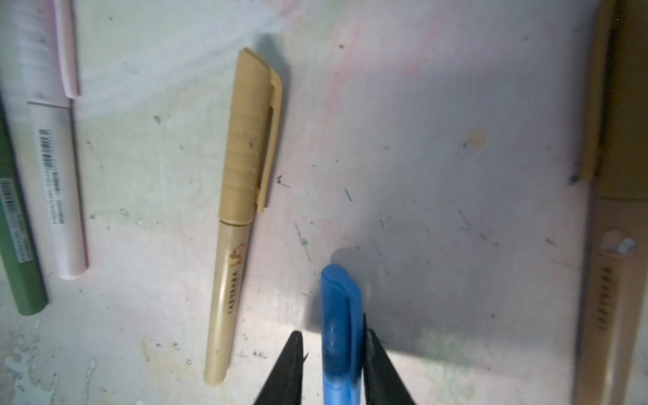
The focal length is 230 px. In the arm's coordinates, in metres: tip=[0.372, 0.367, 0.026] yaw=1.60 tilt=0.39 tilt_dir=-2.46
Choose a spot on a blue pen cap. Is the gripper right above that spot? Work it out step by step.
Blue pen cap: pixel (343, 314)
Spot straight below the gripper: (327, 342)
Error right in the picture: about 0.007 m
Error up in the picture: about 0.016 m
Picture right, in the arm's axes = (cos(yaw), sin(yaw)) = (cos(1.60), sin(1.60)) = (-0.029, 1.000)
Picture up, in the arm's axes = (-sin(yaw), cos(yaw)) = (-1.000, -0.029)
Move = error right * picture right + error up * picture up = 0.007 * (-0.029, 1.000) + 0.016 * (-1.000, -0.029) = (-0.016, 0.007) m
New position = tip + move = (0.372, 0.367) + (-0.016, 0.007) = (0.356, 0.374) m
Length of the move = sqrt((-0.016)^2 + 0.007^2) = 0.017 m
Lined up (within 0.02 m)? 0.017 < 0.02, so yes
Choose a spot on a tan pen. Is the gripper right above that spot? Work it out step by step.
Tan pen: pixel (257, 82)
Spot straight below the gripper: (327, 342)
Error right in the picture: about -0.023 m
Error up in the picture: about 0.095 m
Picture right, in the arm's axes = (cos(yaw), sin(yaw)) = (cos(1.60), sin(1.60)) = (-0.029, 1.000)
Picture up, in the arm's axes = (-sin(yaw), cos(yaw)) = (-1.000, -0.029)
Move = error right * picture right + error up * picture up = -0.023 * (-0.029, 1.000) + 0.095 * (-1.000, -0.029) = (-0.094, -0.026) m
New position = tip + move = (0.372, 0.367) + (-0.094, -0.026) = (0.278, 0.341) m
Length of the move = sqrt((-0.094)^2 + (-0.026)^2) = 0.098 m
Lined up (within 0.02 m)? 0.098 >= 0.02, so no
